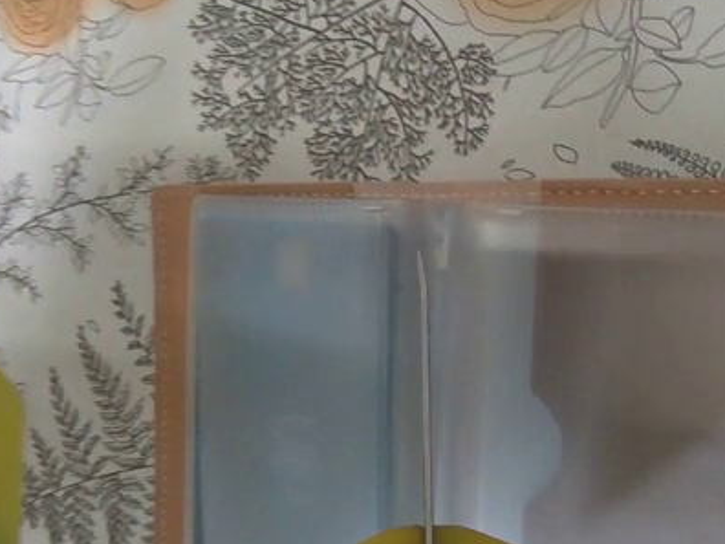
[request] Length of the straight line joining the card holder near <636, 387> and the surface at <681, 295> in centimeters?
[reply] 1.9
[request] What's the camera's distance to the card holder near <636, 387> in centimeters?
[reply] 13.2
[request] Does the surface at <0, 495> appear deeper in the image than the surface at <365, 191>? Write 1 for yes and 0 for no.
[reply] 0
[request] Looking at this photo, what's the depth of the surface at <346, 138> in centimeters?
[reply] 16.6
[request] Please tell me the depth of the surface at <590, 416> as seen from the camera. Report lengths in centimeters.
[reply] 13.6
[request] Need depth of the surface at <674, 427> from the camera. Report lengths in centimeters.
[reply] 12.9
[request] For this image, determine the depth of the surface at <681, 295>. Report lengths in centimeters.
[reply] 12.8
